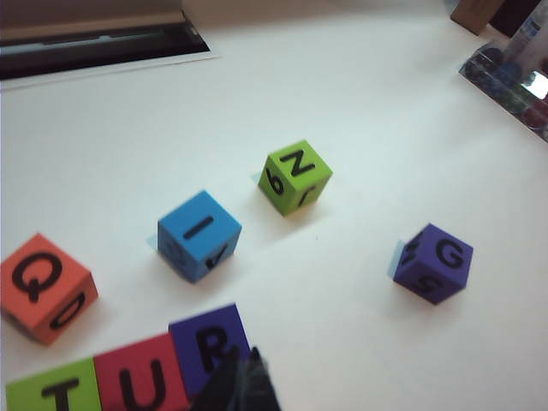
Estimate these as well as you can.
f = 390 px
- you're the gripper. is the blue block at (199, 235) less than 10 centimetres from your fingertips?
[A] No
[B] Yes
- A
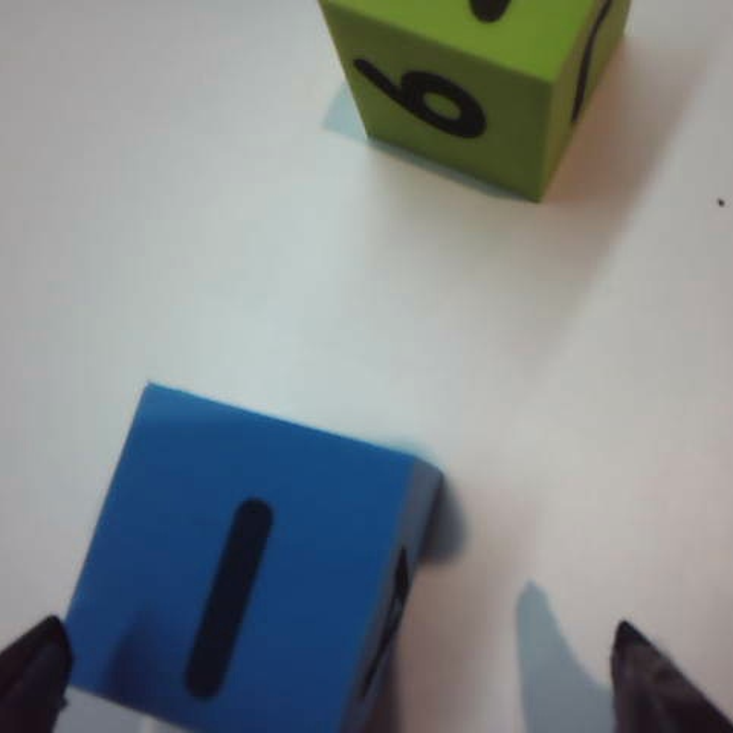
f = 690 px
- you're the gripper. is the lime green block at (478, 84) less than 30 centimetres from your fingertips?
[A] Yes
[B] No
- A
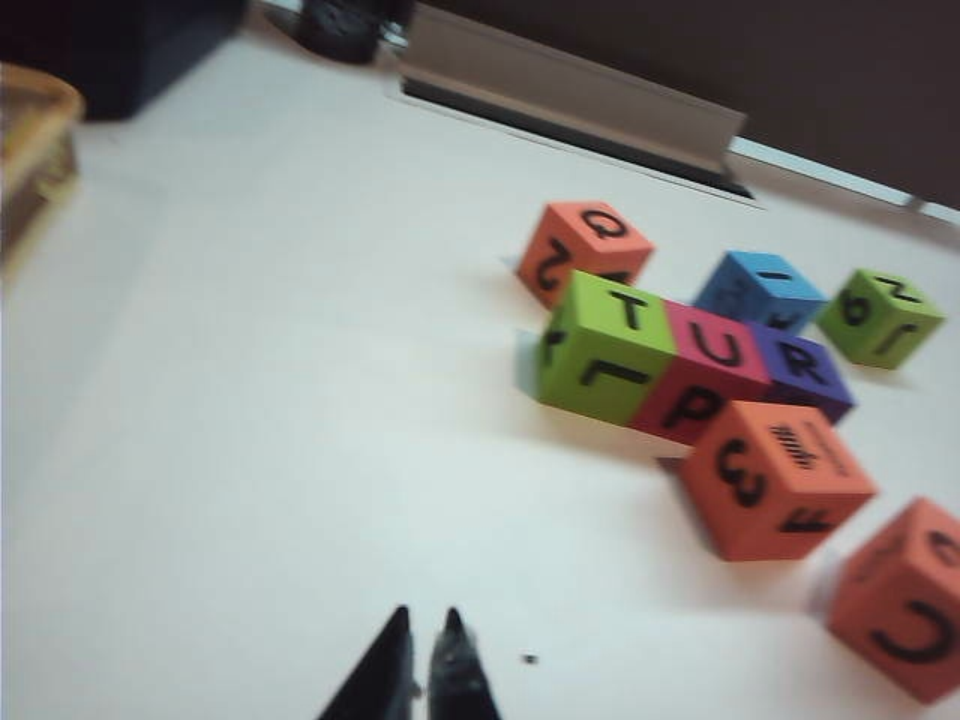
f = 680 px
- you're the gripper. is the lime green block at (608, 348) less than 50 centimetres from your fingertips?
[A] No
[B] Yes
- B
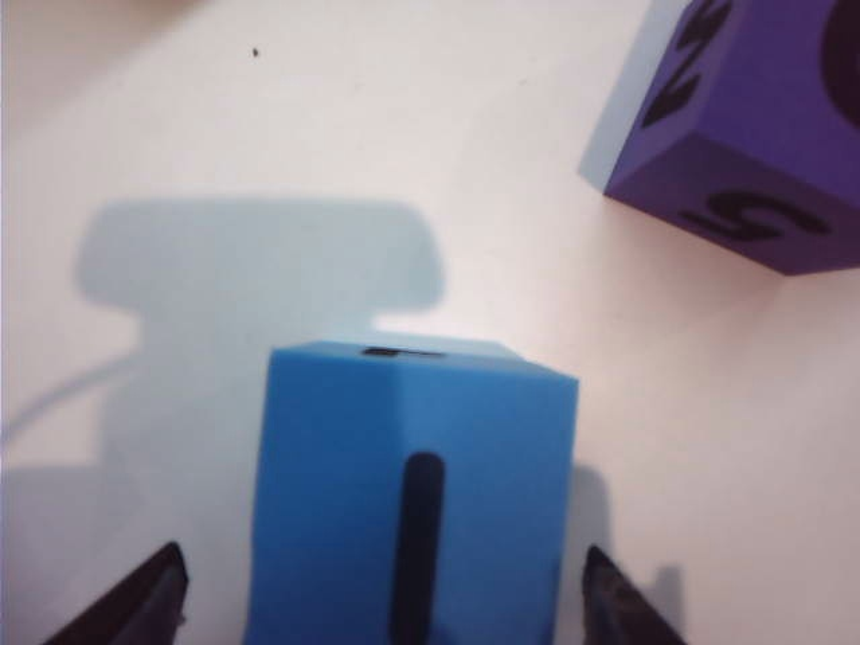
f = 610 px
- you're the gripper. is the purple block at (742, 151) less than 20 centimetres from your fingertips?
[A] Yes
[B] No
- A
